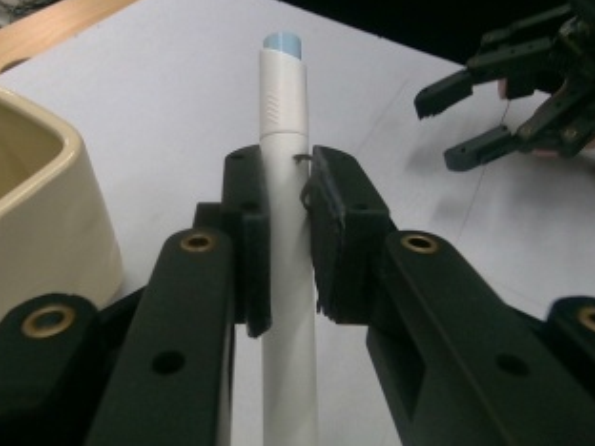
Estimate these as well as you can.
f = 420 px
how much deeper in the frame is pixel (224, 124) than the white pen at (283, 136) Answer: My estimate is 0.230 m.
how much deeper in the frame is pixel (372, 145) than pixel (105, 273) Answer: My estimate is 0.141 m.
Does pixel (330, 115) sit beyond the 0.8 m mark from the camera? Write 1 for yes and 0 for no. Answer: 0
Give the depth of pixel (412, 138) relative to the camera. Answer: 0.358 m, roughly.
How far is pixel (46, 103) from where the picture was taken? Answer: The camera is 0.319 m from pixel (46, 103).
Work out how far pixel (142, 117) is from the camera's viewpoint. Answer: I'd say 0.325 m.
